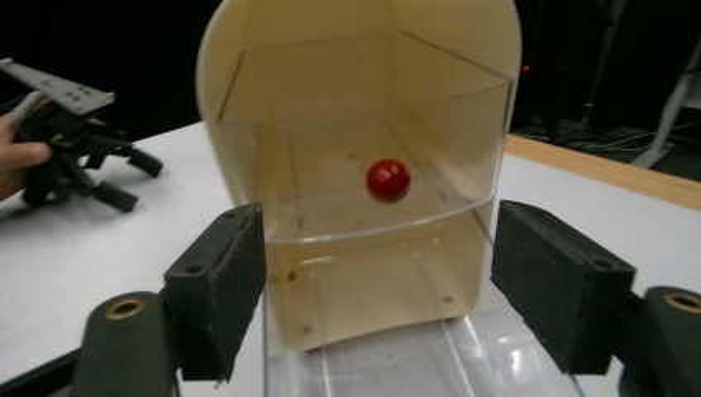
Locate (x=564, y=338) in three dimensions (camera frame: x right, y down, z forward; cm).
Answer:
(4.4, 2.9, 7.3)

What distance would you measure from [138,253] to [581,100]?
2.30 m

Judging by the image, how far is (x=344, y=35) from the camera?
254 millimetres

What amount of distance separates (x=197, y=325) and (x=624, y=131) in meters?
2.42

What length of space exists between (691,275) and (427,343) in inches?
8.09

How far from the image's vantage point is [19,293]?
306 mm

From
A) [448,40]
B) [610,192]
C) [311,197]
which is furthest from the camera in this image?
[610,192]

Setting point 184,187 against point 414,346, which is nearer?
point 414,346

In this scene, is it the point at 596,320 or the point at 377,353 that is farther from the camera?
the point at 377,353

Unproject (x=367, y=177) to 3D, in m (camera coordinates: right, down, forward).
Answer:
(0.007, -0.008, 0.141)

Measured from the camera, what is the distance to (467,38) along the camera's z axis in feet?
0.58

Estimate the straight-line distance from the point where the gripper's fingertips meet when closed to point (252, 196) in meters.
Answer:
0.06

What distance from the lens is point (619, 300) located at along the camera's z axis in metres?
0.07

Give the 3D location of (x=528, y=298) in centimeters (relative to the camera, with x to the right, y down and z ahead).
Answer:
(4.2, 2.4, 8.5)

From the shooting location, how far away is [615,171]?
1.360ft

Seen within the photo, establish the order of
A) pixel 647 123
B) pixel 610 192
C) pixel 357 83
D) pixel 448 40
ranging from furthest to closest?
pixel 647 123, pixel 610 192, pixel 357 83, pixel 448 40

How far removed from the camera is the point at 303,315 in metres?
0.25

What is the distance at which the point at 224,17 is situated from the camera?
0.12 meters

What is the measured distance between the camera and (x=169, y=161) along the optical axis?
0.51m

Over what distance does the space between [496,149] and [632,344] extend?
4.42 inches

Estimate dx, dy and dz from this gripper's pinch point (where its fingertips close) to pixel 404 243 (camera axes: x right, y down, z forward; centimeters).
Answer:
(3.6, 3.1, 18.5)

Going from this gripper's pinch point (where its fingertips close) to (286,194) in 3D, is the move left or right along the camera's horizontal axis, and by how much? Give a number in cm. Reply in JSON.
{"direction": "left", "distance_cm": 3.7}

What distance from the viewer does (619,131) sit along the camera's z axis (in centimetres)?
192.8

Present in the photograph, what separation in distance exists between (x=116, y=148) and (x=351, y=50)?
344 millimetres

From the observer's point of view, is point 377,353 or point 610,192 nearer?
point 377,353

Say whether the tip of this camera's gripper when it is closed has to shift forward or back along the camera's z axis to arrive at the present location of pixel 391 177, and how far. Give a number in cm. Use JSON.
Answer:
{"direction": "forward", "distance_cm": 2.4}

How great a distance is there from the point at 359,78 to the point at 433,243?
14.0 centimetres
